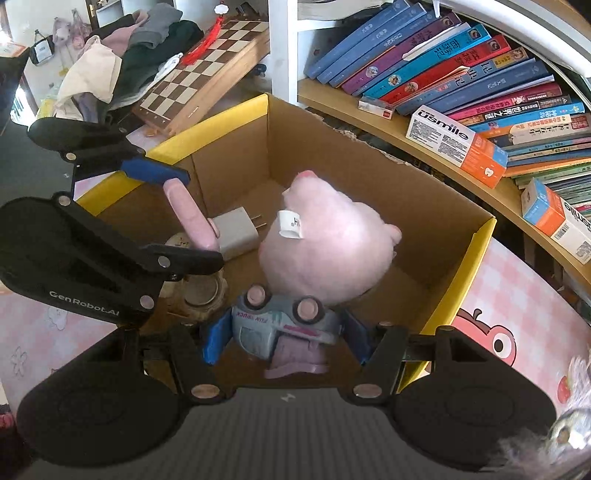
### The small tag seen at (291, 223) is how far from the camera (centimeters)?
around 14.5 centimeters

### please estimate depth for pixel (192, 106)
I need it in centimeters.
around 36.4 centimeters

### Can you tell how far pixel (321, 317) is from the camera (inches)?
around 4.7 inches

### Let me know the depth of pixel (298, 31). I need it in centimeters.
around 32.6 centimeters

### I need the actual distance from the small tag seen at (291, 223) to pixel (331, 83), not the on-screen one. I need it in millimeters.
around 389 millimeters

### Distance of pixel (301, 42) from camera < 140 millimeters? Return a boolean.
false

